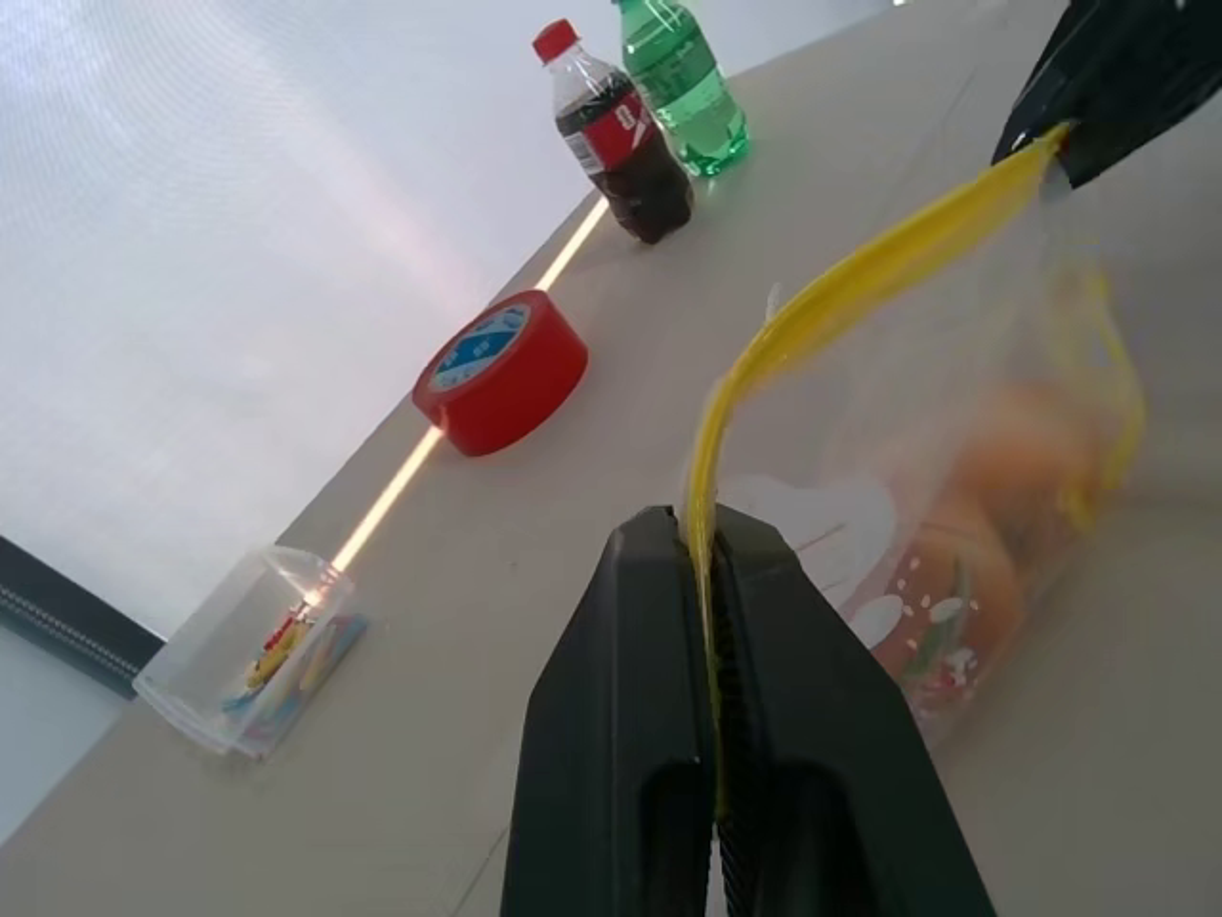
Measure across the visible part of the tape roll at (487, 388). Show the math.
Actual span ≈ 10.1 cm
Edges: (445, 431), (561, 315)
Span in pixels = √((561 - 445)² + (431 - 315)²) = 164 px
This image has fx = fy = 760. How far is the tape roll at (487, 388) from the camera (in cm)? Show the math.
Depth = focal length × actual span / span in pixels = 760 × 10.1 / 164 = 46.8 cm
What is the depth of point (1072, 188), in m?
0.177
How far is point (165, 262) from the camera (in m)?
0.689
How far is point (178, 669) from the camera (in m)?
0.423
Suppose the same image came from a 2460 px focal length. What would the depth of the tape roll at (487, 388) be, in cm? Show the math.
Depth = focal length × actual span / span in pixels = 2460 × 10.1 / 164 = 151.5 cm
